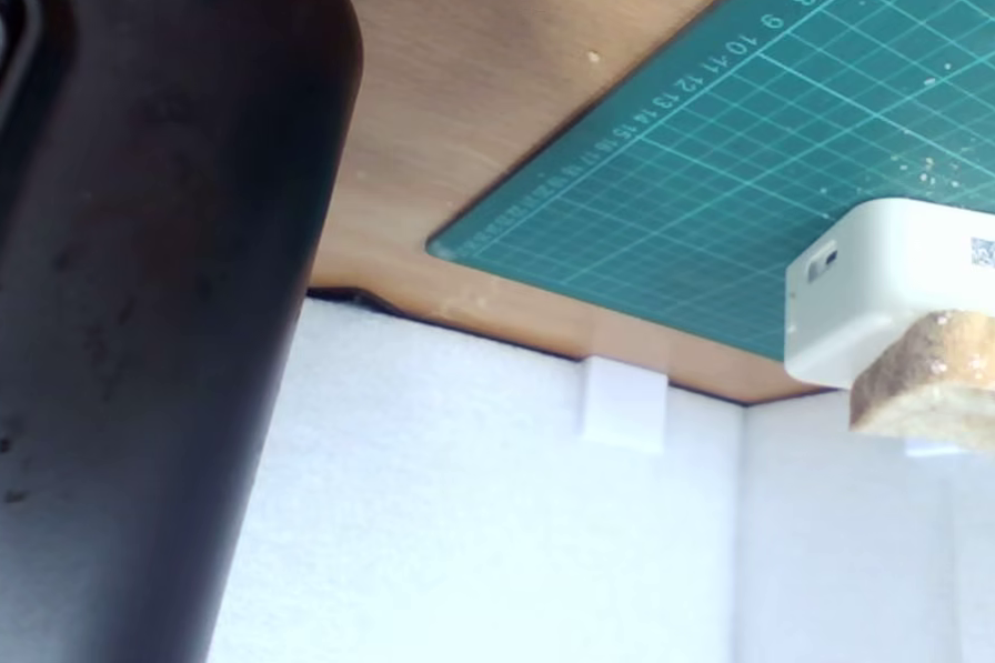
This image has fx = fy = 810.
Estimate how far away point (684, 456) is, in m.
0.67
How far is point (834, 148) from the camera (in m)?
0.33
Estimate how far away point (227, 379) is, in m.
0.18
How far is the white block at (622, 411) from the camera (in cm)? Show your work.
Actual span ≈ 6.4 cm
Endpoints: (620, 446), (625, 364)
Span in pixels = √((625 − 620)² + (446 − 364)²) = 82 px
Depth = focal length × actual span / span in pixels = 810 × 6.4 / 82 = 63.2 cm
